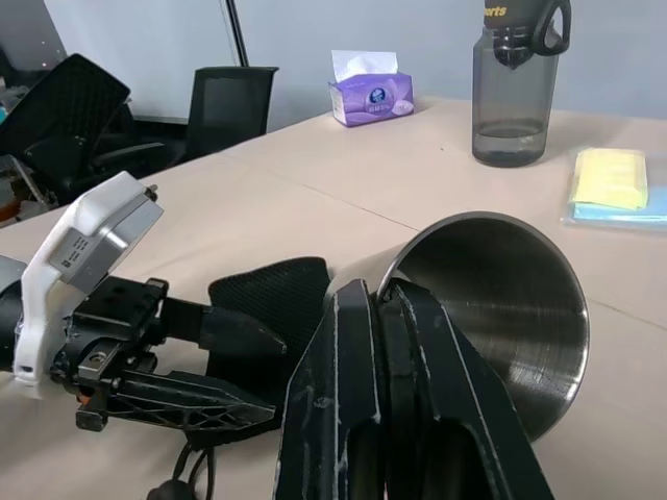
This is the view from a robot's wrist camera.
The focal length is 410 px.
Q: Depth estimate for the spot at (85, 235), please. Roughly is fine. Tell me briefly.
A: From the lens, the spot at (85, 235) is about 17 centimetres away.
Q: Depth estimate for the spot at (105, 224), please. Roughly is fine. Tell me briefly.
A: From the lens, the spot at (105, 224) is about 18 centimetres away.
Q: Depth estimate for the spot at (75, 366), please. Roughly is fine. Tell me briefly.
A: From the lens, the spot at (75, 366) is about 19 centimetres away.
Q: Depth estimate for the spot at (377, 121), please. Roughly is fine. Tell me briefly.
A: From the lens, the spot at (377, 121) is about 67 centimetres away.
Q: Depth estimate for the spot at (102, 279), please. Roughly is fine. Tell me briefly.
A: From the lens, the spot at (102, 279) is about 20 centimetres away.
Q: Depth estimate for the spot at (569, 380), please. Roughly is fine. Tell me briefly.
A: From the lens, the spot at (569, 380) is about 11 centimetres away.
